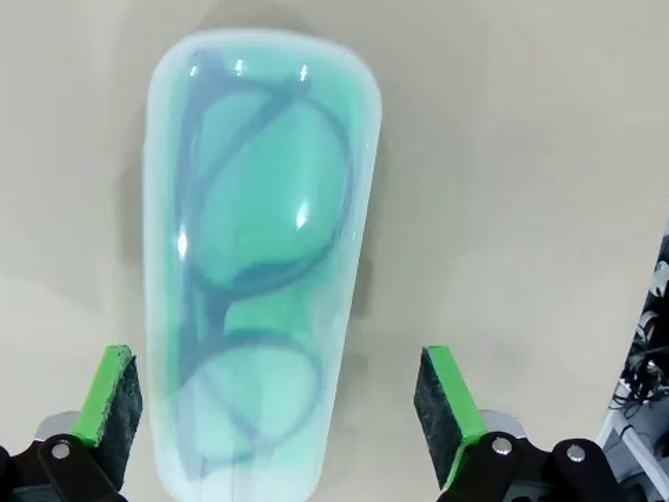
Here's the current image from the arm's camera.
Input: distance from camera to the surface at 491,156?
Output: 0.161 meters.
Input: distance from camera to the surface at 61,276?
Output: 0.160 meters.
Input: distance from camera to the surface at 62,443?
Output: 0.087 meters.
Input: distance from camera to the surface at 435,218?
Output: 0.168 meters.
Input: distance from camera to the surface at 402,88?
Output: 0.149 meters.
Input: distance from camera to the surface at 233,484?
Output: 0.160 meters.
